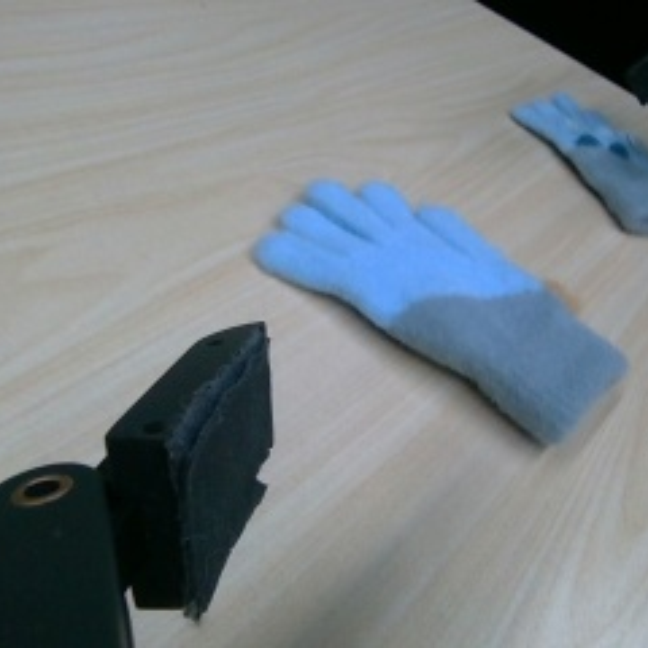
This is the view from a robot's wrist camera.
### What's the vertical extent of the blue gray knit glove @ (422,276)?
0.7 inches

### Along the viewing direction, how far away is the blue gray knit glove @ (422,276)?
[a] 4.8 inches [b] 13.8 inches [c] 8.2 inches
c

